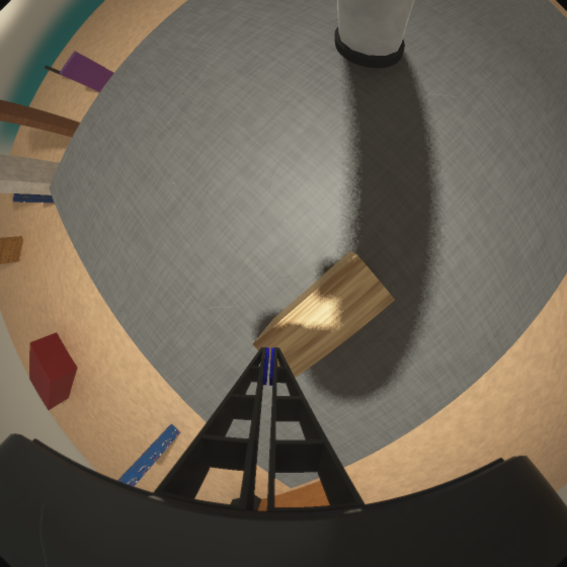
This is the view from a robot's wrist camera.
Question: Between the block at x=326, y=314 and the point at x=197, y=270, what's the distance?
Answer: approx. 178 millimeters

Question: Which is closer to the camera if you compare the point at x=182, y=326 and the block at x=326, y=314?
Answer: the block at x=326, y=314

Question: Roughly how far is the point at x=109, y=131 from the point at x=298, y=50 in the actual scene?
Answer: approx. 333 millimeters

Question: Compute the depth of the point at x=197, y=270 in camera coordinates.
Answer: approx. 293 millimeters

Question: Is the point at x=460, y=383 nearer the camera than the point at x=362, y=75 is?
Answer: no

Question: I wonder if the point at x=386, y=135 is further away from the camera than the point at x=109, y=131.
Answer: no

